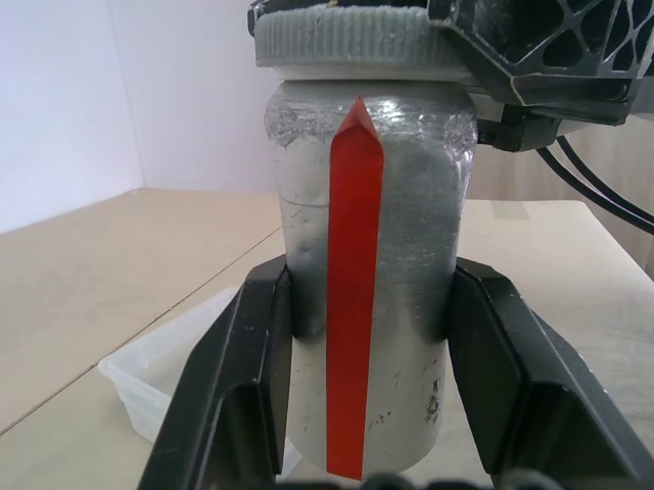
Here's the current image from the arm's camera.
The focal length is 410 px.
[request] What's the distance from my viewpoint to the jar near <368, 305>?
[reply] 7.9 centimeters
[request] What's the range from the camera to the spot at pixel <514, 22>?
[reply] 6.1 centimeters
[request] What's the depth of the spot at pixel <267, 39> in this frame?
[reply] 7.0 centimeters
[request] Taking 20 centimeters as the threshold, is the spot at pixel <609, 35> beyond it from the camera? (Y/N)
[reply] N
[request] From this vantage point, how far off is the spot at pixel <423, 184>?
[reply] 7.0 centimeters
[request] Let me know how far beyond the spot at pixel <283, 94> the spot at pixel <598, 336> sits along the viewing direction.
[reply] 20.4 centimeters
